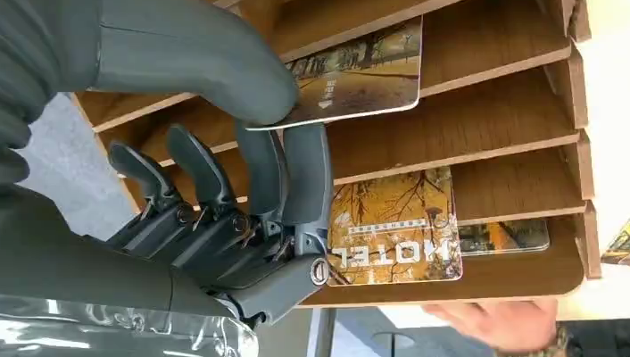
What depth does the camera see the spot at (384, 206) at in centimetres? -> 16.3
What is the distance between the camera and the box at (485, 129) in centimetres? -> 14.3
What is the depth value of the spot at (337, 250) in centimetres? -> 16.4
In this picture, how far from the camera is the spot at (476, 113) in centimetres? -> 15.1
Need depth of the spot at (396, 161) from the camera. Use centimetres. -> 15.0
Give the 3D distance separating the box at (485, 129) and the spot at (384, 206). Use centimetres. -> 4.8
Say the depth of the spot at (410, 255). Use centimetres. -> 15.0
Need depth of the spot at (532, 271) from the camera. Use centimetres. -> 15.3
